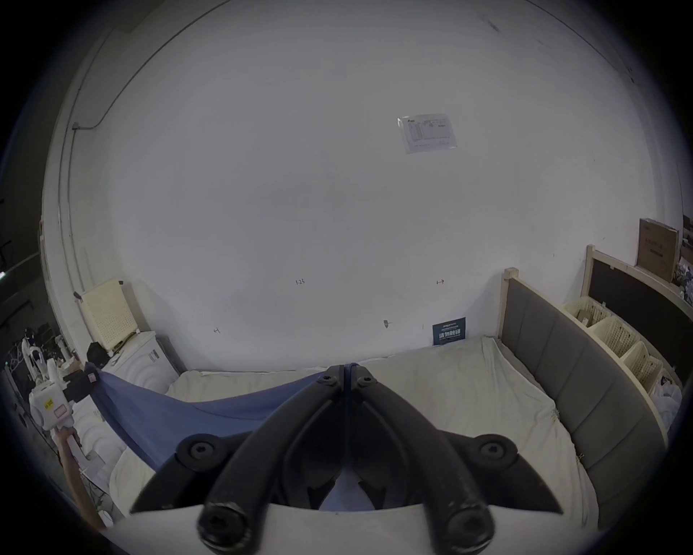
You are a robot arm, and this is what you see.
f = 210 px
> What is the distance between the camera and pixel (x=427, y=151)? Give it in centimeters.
Approximately 67.8 cm.
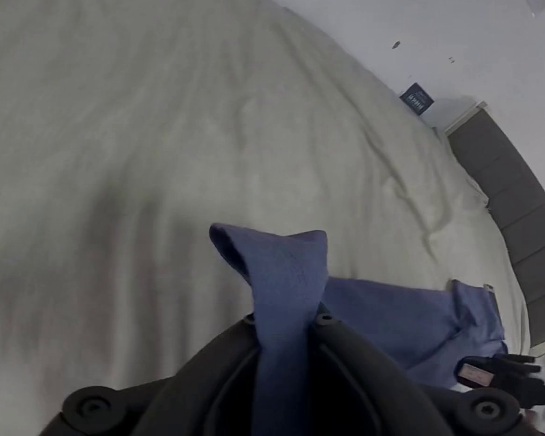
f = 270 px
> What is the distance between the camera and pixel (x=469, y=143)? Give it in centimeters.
Approximately 104.6 cm.
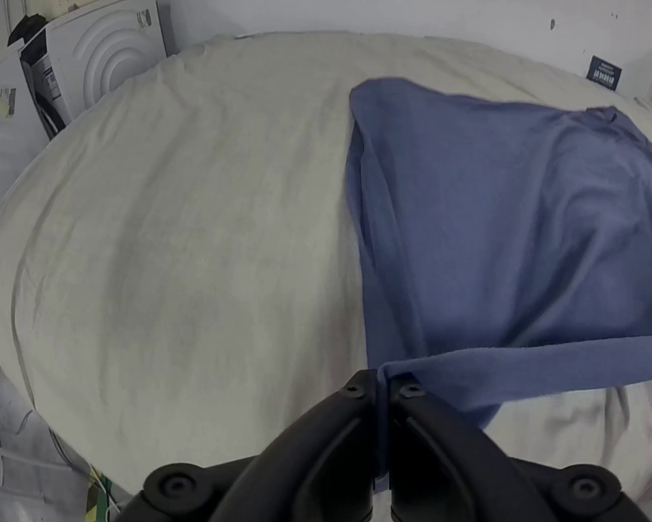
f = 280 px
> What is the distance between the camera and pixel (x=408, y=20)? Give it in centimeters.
Approximately 75.7 cm.
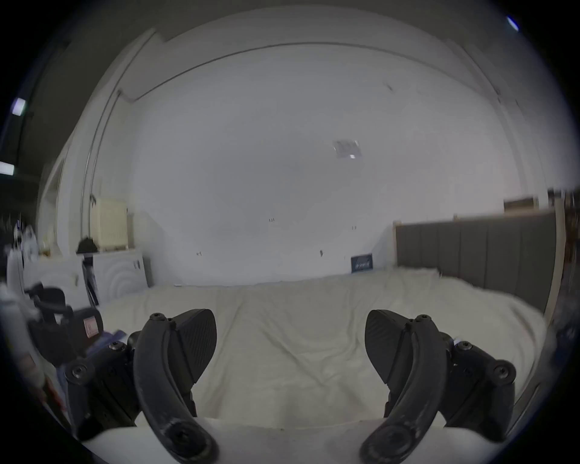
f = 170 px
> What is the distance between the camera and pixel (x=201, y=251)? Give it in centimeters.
Approximately 129.1 cm.
